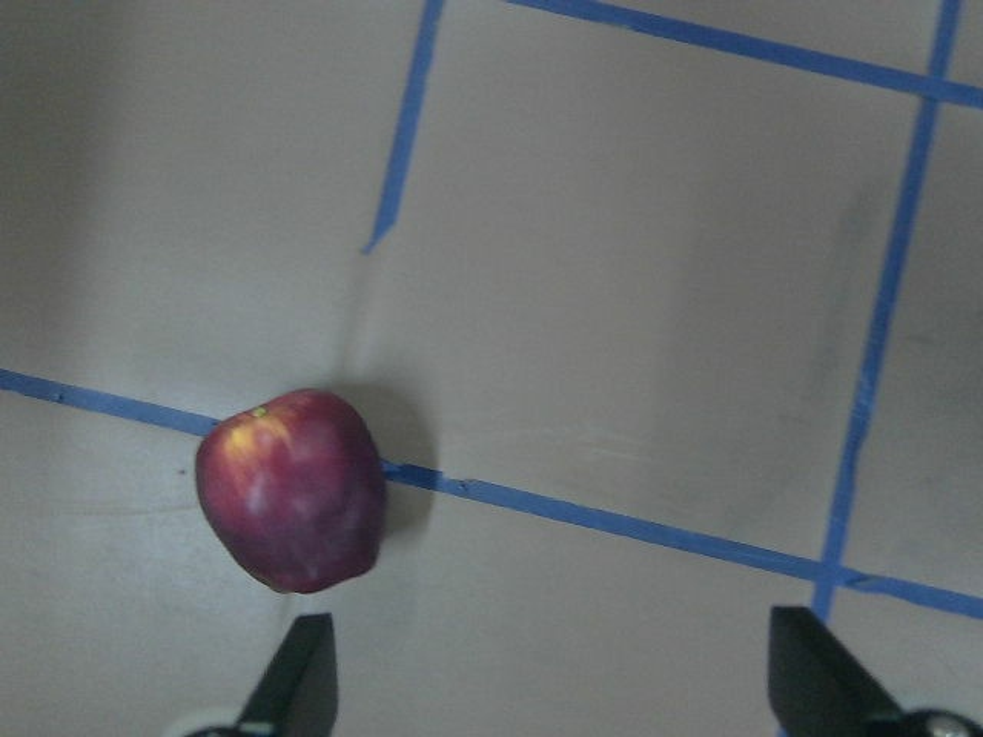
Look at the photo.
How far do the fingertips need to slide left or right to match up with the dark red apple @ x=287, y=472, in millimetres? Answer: 95 mm to the left.
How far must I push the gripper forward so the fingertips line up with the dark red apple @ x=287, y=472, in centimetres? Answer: 12.4 cm.
